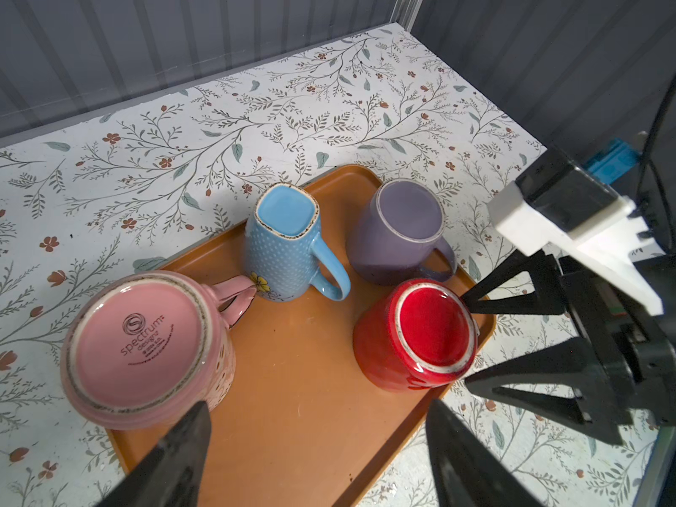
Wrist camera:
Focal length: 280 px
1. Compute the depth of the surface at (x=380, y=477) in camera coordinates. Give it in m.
About 0.263 m
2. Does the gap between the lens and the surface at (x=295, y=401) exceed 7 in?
Yes
